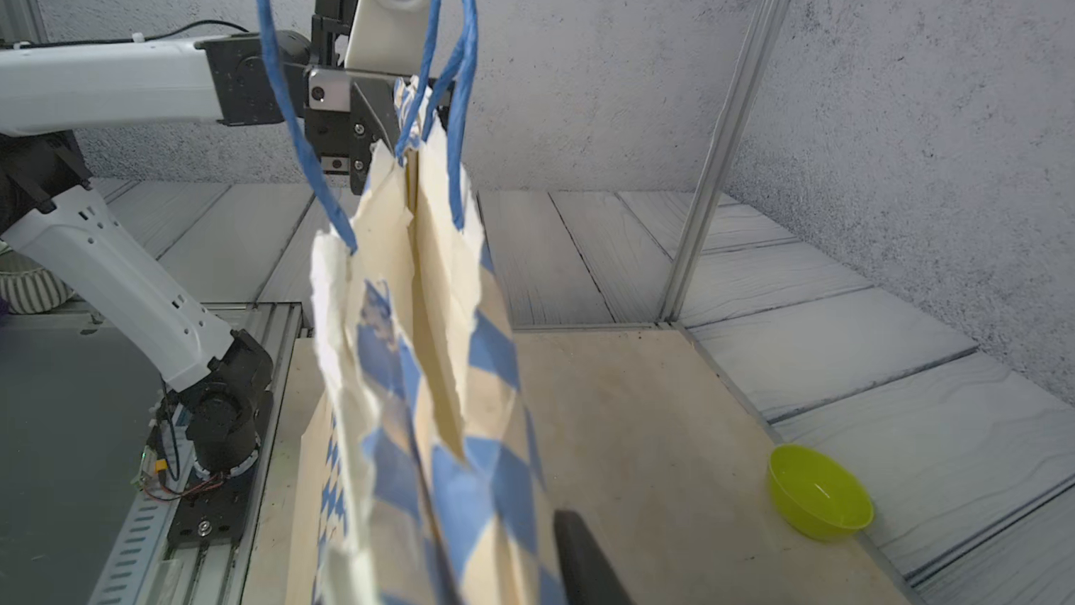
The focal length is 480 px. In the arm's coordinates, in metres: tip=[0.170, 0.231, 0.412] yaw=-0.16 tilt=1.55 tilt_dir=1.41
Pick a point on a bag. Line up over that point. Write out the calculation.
Bag: pixel (431, 389)
Going straight down, the gripper lands at: (480, 524)
Gap right in the picture ≈ -0.013 m
Gap up in the picture ≈ 0.013 m
Picture right, in the arm's axes = (cos(yaw), sin(yaw)) = (cos(-0.16), sin(-0.16)) = (0.987, -0.159)
Picture up, in the arm's axes = (-sin(yaw), cos(yaw)) = (0.159, 0.987)
Move = gap right × picture right + gap up × picture up = -0.013 × (0.987, -0.159) + 0.013 × (0.159, 0.987) = (-0.011, 0.015) m
New position = tip + move = (0.170, 0.231) + (-0.011, 0.015) = (0.159, 0.246) m
Distance to move = √((-0.011)² + 0.015²) = 0.019 m
Already lined up (within 0.02 m)? 0.019 < 0.02, so yes
